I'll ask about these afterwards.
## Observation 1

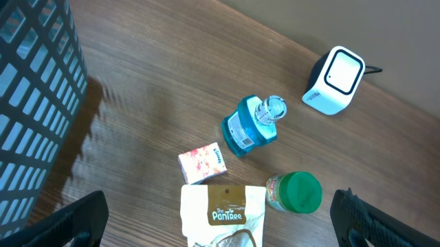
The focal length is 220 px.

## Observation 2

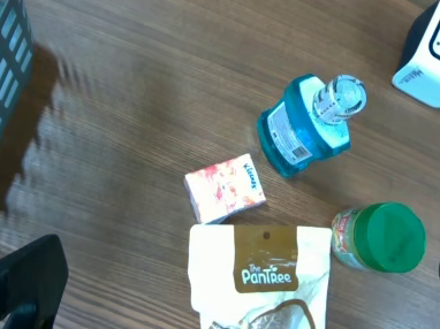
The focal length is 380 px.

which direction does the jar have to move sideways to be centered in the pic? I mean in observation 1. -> Left
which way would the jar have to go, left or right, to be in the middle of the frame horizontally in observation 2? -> Left
